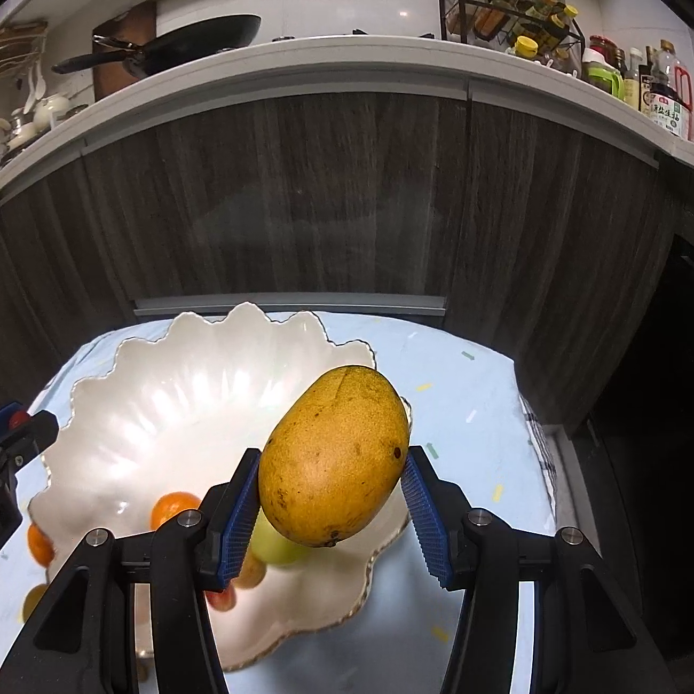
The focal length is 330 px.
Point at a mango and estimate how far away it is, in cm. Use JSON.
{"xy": [332, 458], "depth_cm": 9.9}
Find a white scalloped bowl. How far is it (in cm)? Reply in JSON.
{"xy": [178, 408], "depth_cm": 28.4}
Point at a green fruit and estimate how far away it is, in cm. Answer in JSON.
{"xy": [270, 545], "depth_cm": 16.7}
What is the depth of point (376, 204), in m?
0.409
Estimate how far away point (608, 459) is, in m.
0.506
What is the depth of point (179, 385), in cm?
28.7
